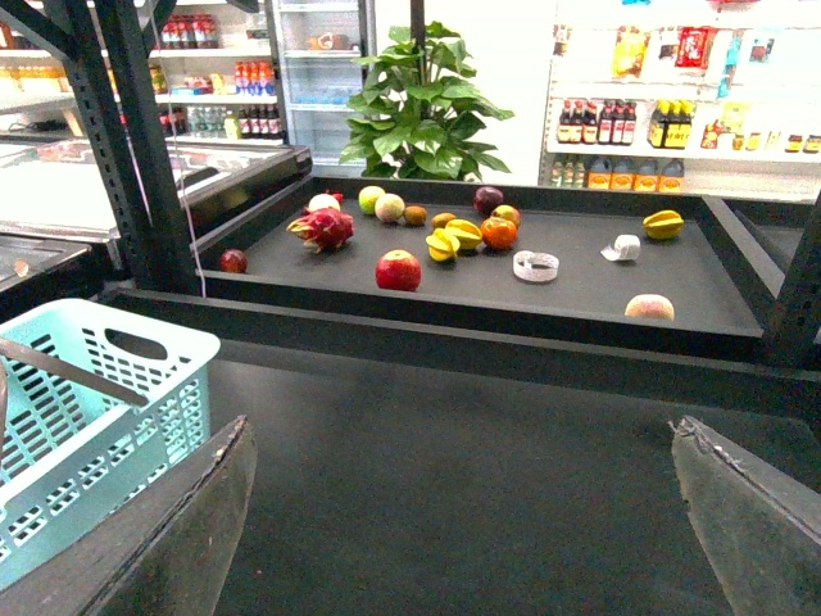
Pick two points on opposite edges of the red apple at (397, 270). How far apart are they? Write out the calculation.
Actual size ≈ 9.2 cm
Endpoints: (375, 270), (421, 270)
Apparent size = 421 − 375 = 46 px
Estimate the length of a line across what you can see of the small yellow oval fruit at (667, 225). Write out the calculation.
Actual size ≈ 9.6 cm
Endpoints: (643, 225), (683, 225)
Apparent size = 683 − 643 = 40 px
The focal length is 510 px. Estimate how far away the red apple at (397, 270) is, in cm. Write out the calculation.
Depth = focal length × actual size / apparent size = 510 × 9.2 / 46 = 102.0 cm
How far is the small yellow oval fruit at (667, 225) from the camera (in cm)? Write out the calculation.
Depth = focal length × actual size / apparent size = 510 × 9.6 / 40 = 122.4 cm
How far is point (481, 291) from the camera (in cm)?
105.1
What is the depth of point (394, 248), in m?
1.235
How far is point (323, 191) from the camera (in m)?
1.552
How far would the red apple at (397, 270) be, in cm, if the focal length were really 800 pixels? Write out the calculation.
Depth = focal length × actual size / apparent size = 800 × 9.2 / 46 = 160.0 cm
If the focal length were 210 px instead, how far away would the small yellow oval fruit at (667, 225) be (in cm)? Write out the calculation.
Depth = focal length × actual size / apparent size = 210 × 9.6 / 40 = 50.4 cm
